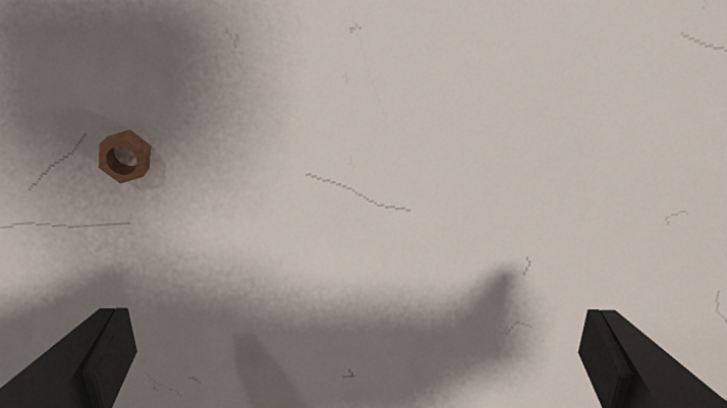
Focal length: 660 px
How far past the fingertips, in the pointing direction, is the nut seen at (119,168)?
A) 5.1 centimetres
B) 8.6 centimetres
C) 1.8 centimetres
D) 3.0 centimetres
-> D) 3.0 centimetres
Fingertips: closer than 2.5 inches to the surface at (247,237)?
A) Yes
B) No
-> A) Yes
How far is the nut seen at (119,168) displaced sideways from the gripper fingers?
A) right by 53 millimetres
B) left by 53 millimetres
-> B) left by 53 millimetres
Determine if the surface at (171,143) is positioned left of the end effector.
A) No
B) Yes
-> B) Yes
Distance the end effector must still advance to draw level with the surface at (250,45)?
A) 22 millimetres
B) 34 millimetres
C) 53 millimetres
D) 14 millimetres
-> B) 34 millimetres
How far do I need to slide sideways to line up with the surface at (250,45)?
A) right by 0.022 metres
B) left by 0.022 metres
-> B) left by 0.022 metres
